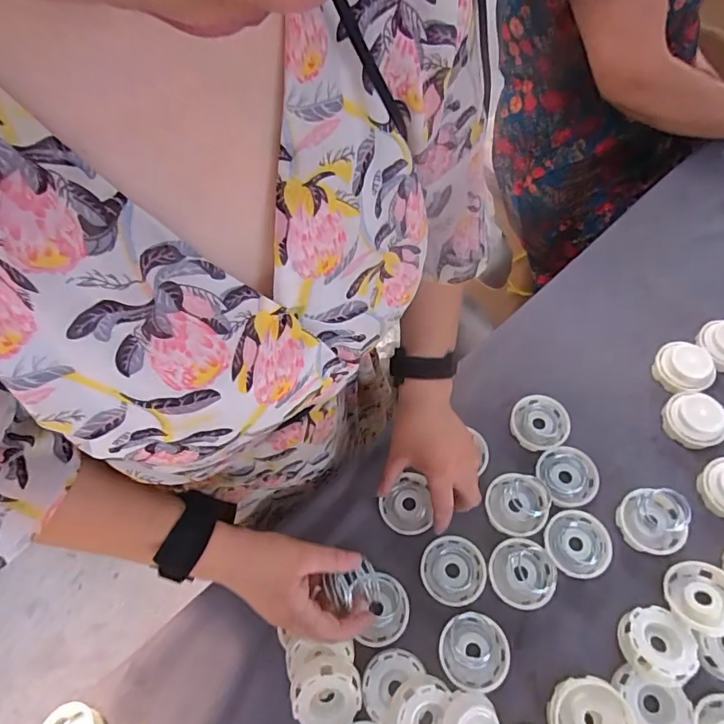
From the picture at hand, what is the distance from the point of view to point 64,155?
0.17 metres

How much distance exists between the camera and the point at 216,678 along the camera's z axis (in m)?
0.45

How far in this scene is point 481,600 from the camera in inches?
18.52

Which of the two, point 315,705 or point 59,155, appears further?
point 315,705

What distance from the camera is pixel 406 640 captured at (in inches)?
17.86

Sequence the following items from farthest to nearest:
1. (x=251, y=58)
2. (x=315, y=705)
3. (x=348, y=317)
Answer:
(x=315, y=705)
(x=348, y=317)
(x=251, y=58)

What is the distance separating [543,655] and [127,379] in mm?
444

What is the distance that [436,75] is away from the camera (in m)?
0.25

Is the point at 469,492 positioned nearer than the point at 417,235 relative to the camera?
No

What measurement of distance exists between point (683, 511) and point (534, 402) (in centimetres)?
17.1

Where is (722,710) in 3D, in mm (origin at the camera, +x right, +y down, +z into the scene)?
(310, 299, 425)

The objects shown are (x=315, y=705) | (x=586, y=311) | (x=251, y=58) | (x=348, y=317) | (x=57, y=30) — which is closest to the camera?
(x=57, y=30)

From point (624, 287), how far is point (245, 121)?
1.845ft

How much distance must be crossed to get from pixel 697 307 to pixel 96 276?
0.66 meters

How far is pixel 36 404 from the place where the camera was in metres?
0.21

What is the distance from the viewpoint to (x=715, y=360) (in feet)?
1.84

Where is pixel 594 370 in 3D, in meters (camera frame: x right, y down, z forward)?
(0.272, 0.010, 0.578)

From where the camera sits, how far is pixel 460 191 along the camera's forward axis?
37.4 cm

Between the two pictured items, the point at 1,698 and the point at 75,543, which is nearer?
the point at 75,543

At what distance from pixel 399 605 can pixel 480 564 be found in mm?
87

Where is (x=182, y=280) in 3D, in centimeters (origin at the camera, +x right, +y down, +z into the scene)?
(-8.0, -3.6, 22.0)

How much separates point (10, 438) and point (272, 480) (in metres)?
0.23

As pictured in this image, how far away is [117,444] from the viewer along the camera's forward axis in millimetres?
250
